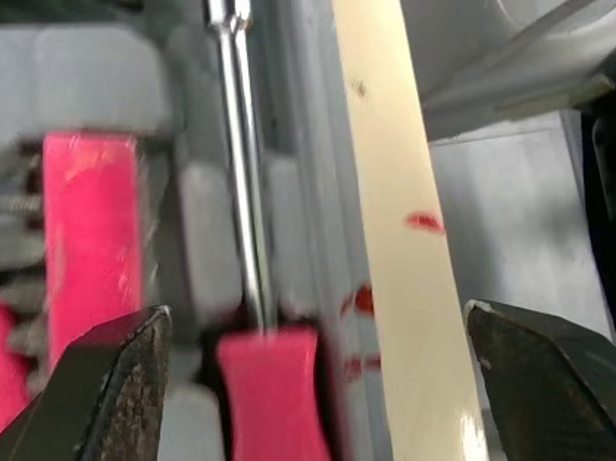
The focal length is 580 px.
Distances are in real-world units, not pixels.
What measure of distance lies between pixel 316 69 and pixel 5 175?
6.0cm

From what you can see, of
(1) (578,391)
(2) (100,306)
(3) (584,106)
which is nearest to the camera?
(1) (578,391)

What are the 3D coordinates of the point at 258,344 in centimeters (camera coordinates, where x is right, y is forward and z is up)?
(-0.9, 10.4, -2.1)

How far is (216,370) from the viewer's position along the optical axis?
10.5 cm

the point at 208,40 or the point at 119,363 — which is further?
the point at 208,40

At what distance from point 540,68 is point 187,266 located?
18.7cm

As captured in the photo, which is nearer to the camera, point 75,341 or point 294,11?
point 75,341

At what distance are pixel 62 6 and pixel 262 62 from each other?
4.0 centimetres

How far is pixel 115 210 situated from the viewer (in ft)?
0.320

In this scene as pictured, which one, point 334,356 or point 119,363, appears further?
point 334,356

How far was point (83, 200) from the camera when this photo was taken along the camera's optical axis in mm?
96

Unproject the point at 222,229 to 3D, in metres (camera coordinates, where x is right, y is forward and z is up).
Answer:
(-0.016, 0.108, 0.000)

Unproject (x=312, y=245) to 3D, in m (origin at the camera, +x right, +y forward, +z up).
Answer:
(0.001, 0.108, -0.003)

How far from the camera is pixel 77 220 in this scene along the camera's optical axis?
0.095 metres

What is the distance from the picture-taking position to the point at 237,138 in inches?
4.32

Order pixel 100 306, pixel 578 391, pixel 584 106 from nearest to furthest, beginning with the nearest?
pixel 578 391, pixel 100 306, pixel 584 106

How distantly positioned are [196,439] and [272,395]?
1.5cm

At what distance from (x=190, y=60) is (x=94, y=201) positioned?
34 millimetres

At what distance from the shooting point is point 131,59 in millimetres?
105

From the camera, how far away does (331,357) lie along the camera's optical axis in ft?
0.348

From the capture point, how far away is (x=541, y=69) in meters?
0.237

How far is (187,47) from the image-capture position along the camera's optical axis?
11.2cm
